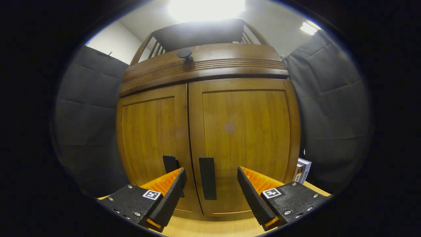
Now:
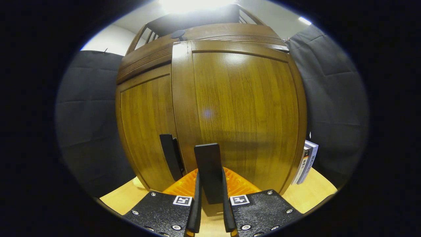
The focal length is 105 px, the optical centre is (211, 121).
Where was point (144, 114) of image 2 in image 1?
[146, 133]
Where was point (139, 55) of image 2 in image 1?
[144, 69]
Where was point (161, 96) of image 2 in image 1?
[165, 118]
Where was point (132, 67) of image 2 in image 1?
[137, 81]
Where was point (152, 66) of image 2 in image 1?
[157, 85]
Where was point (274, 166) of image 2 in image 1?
hidden
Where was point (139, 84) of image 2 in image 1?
[142, 101]
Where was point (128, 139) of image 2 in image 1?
[128, 154]
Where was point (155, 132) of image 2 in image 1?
[156, 152]
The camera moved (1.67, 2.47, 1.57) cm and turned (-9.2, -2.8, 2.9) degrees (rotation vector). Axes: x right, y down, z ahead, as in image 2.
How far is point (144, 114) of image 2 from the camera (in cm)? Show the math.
Same point in image 1: (146, 133)
Lens distortion: too large to triangulate
Estimated depth ≈ 23.7 cm
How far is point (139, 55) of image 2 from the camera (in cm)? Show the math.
Same point in image 1: (144, 69)
Lens distortion: too large to triangulate
Estimated depth ≈ 22.0 cm
